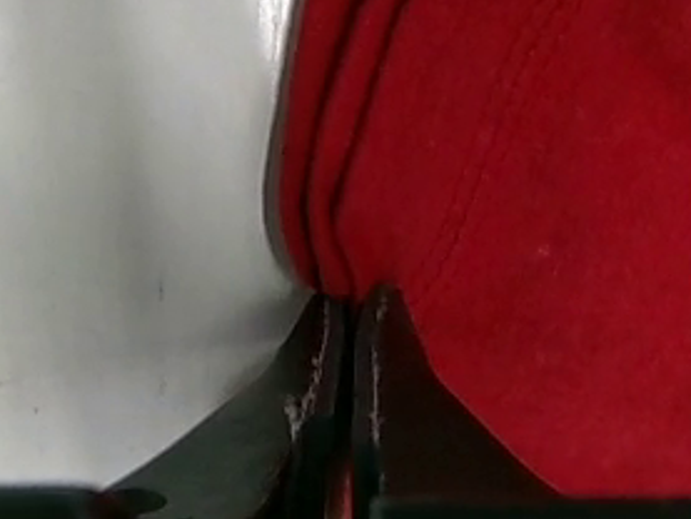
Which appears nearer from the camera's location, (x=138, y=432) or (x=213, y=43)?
(x=213, y=43)

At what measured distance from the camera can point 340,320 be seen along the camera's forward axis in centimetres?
13.0

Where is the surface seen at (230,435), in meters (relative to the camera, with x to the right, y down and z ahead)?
(-0.010, 0.016, 0.092)

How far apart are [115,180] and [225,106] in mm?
18

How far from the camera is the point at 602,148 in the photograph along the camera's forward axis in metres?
0.138

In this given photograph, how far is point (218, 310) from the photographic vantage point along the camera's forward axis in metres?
0.149

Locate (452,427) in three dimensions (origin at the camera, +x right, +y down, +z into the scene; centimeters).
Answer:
(1.0, 1.5, 9.2)

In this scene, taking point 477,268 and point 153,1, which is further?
point 477,268

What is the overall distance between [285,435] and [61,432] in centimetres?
7.3

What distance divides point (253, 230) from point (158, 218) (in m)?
0.014

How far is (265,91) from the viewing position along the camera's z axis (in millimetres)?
132

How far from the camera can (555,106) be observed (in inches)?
5.25

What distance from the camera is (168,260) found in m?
0.142

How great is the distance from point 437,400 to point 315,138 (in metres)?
0.046

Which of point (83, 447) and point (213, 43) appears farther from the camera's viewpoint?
point (83, 447)

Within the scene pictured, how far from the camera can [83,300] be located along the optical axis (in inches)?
5.60

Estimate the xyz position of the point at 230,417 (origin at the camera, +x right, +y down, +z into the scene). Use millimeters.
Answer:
(-11, 15, 96)

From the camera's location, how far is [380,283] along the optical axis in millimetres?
142

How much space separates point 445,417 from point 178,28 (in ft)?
0.204

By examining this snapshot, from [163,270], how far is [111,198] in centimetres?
1.4

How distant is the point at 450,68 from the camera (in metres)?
0.128
